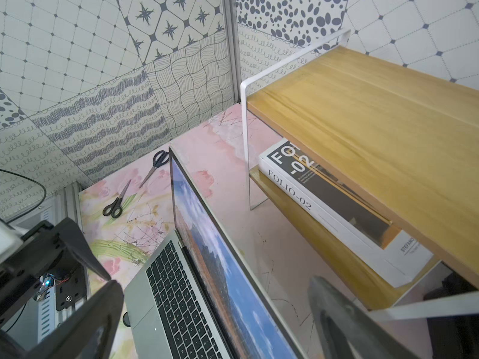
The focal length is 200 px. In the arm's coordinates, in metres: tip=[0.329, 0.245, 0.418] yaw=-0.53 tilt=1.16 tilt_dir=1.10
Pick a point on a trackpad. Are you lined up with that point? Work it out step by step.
Trackpad: at (151, 343)
Spot straight below the gripper: (235, 328)
Error right in the image: about -0.169 m
Error up in the image: about -0.010 m
Image right, in the arm's axes = (cos(yaw), sin(yaw)) = (cos(-0.53), sin(-0.53)) = (0.863, -0.506)
Image up, in the arm's axes = (-sin(yaw), cos(yaw)) = (0.506, 0.863)
Move = error right * image right + error up * image up = -0.169 * (0.863, -0.506) + (-0.010) * (0.506, 0.863) = (-0.151, 0.077) m
Target = tip + move = (0.329, 0.245) + (-0.151, 0.077) = (0.178, 0.322) m
Distance to move = sqrt((-0.151)^2 + 0.077^2) = 0.169 m
Lined up (within 0.02 m)? 0.169 >= 0.02, so no
